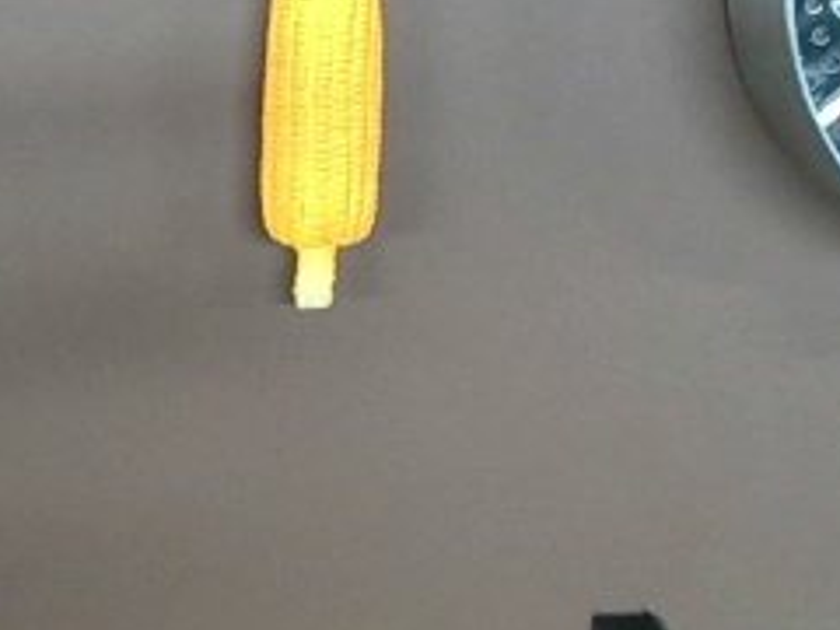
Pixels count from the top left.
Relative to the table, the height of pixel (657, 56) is 0.0 cm.
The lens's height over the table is 59.5 cm.
